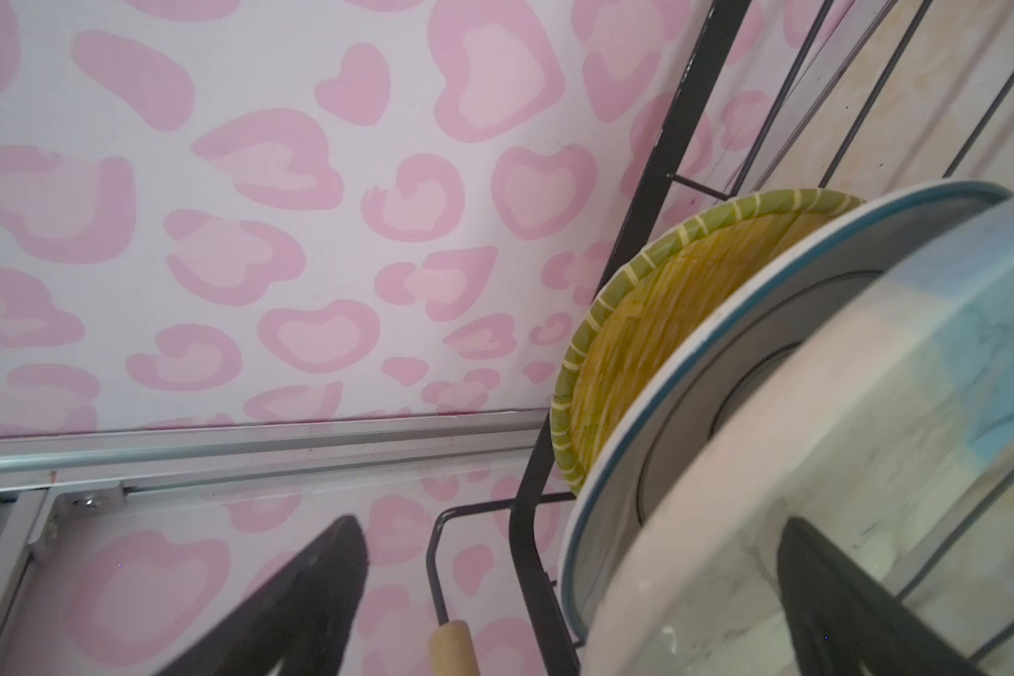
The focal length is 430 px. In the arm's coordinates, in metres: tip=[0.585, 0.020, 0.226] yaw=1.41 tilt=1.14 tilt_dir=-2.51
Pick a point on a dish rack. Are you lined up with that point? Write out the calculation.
Dish rack: at (692, 96)
Spot straight below the gripper: (929, 463)
Offset right in the picture ≈ -0.003 m
Offset up in the picture ≈ 0.128 m
Picture right, in the arm's axes = (cos(yaw), sin(yaw)) = (cos(1.41), sin(1.41)) = (0.160, 0.987)
Picture up, in the arm's axes = (-sin(yaw), cos(yaw)) = (-0.987, 0.160)
Move = offset right * picture right + offset up * picture up = -0.003 * (0.160, 0.987) + 0.128 * (-0.987, 0.160) = (-0.127, 0.018) m
New position = tip + move = (0.585, 0.020) + (-0.127, 0.018) = (0.458, 0.038) m
Length of the move = sqrt((-0.127)^2 + 0.018^2) = 0.128 m
Lined up (within 0.02 m)? 0.128 >= 0.02, so no
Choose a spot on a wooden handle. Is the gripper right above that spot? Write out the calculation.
Wooden handle: at (451, 653)
Spot straight below the gripper: (929, 463)
Offset right in the picture ≈ -0.117 m
Offset up in the picture ≈ -0.070 m
Picture right, in the arm's axes = (cos(yaw), sin(yaw)) = (cos(1.41), sin(1.41)) = (0.160, 0.987)
Picture up, in the arm's axes = (-sin(yaw), cos(yaw)) = (-0.987, 0.160)
Move = offset right * picture right + offset up * picture up = -0.117 * (0.160, 0.987) + (-0.070) * (-0.987, 0.160) = (0.050, -0.127) m
New position = tip + move = (0.585, 0.020) + (0.050, -0.127) = (0.635, -0.107) m
Length of the move = sqrt(0.050^2 + (-0.127)^2) = 0.136 m
Lined up (within 0.02 m)? 0.136 >= 0.02, so no
